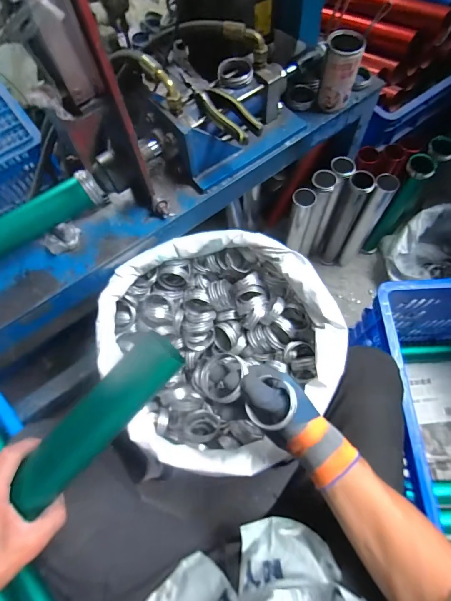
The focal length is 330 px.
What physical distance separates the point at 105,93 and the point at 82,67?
0.039m

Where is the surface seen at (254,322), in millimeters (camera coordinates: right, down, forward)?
(53, 39, 589)

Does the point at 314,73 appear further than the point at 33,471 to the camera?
Yes

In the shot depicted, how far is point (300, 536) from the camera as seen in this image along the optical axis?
1.404 feet

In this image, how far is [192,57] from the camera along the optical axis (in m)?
0.772

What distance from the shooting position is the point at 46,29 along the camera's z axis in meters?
0.312

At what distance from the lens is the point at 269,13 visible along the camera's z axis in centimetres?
61.9

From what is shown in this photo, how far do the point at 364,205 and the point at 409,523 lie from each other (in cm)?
68.6

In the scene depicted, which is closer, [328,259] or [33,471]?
[33,471]

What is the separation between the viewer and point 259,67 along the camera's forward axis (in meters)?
0.565

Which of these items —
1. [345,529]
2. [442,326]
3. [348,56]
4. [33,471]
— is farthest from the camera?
[442,326]

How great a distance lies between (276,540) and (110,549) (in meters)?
0.217

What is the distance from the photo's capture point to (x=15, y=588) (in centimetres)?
56.9

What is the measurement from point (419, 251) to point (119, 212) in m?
0.891

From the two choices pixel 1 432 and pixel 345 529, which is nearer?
pixel 345 529

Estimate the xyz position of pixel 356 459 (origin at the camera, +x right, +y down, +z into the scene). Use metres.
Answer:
(0.150, 0.183, 0.377)

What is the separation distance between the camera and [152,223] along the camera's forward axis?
561mm

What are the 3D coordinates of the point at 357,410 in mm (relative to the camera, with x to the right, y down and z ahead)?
(195, 164, 489)

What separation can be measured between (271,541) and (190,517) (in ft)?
1.150

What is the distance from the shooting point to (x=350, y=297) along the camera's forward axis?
1.026 meters

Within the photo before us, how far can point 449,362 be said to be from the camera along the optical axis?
88.2 centimetres

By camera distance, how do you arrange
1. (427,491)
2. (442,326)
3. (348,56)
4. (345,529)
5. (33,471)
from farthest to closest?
1. (442,326)
2. (348,56)
3. (427,491)
4. (345,529)
5. (33,471)

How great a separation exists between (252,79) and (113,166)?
0.924 feet
